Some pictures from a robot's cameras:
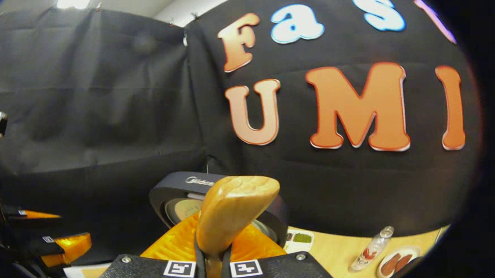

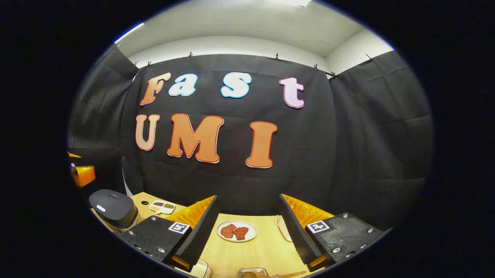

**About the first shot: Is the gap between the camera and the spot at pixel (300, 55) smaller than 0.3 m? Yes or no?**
no

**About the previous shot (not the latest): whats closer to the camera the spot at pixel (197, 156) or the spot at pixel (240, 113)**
spot at pixel (240, 113)

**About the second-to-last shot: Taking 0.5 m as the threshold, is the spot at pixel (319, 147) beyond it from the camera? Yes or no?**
yes

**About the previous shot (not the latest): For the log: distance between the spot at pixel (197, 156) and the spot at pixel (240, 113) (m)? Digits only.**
0.534

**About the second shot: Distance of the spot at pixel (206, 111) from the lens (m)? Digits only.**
0.721

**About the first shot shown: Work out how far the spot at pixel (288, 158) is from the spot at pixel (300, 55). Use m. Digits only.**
0.458

